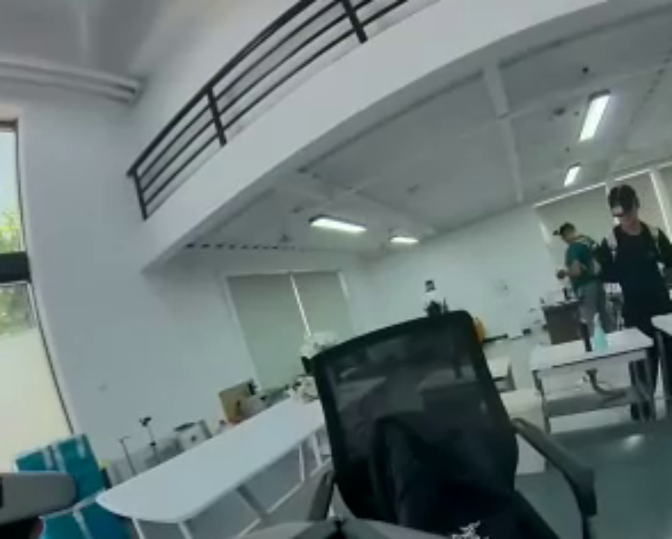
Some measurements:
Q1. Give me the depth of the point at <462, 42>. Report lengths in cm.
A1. about 194 cm

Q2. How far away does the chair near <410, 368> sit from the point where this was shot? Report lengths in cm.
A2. about 90 cm

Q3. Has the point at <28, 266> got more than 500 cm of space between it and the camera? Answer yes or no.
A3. no

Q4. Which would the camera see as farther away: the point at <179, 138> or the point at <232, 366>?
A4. the point at <232, 366>

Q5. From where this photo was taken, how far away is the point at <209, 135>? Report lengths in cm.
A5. about 336 cm

